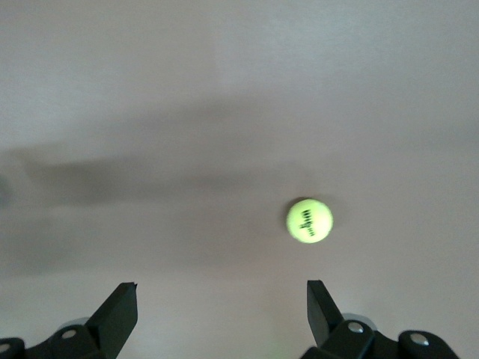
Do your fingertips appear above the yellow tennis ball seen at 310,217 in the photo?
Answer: No.
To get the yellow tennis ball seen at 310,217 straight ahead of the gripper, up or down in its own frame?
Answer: Down.
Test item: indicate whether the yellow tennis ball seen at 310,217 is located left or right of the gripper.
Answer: Right.
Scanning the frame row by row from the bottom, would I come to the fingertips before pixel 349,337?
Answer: No.
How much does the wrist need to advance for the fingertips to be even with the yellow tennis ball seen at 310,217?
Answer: 274 millimetres.
